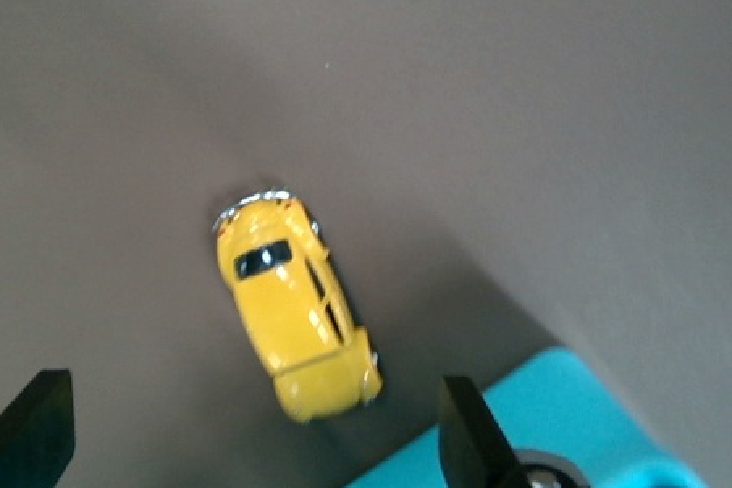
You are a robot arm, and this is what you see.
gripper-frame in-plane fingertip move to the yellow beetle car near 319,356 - 19 mm right, then 36 mm down
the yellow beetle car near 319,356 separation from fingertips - 108 mm
